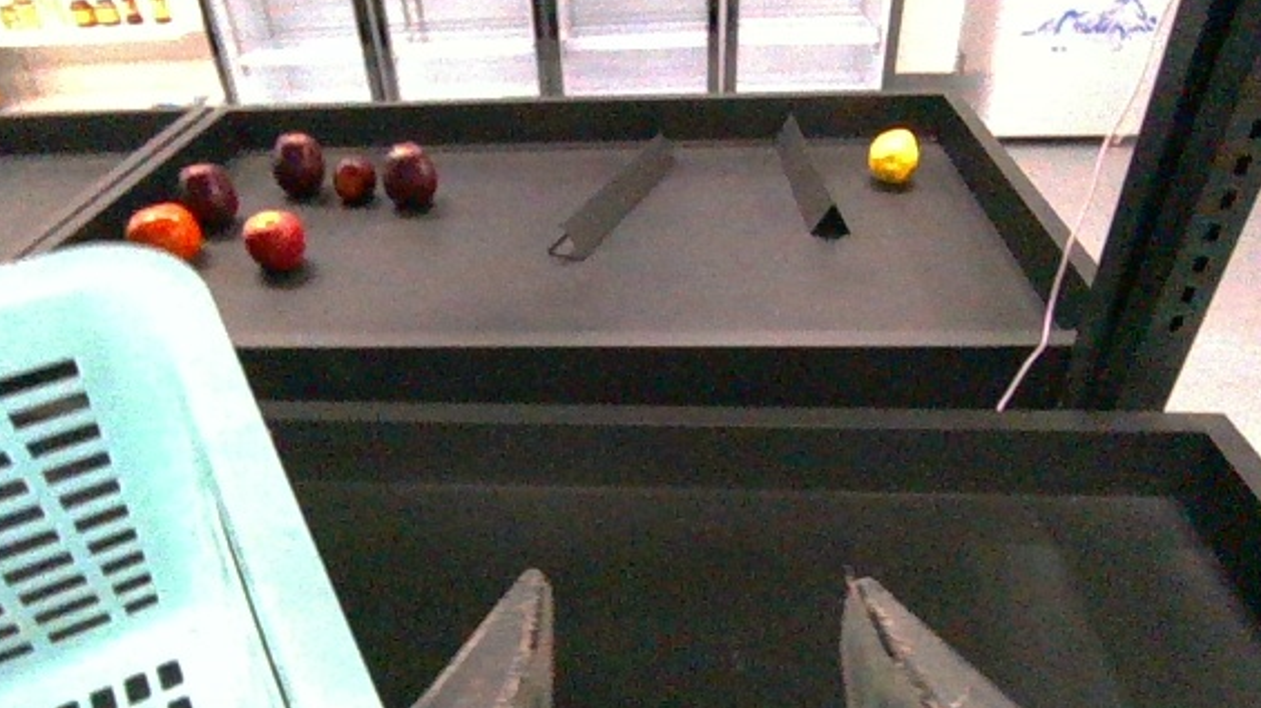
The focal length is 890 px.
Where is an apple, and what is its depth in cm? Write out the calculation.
Location: (275, 240)
Opposite edges: (244, 241), (304, 241)
Apparent size = 304 - 244 = 60 px
Actual size: about 7.2 cm
Distance = focal length * actual size / apparent size = 890 * 7.2 / 60 = 106.8 cm
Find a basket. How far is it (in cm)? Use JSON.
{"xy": [141, 700], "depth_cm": 37.0}
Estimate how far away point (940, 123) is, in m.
1.363
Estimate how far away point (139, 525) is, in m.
0.352
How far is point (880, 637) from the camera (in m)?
0.084
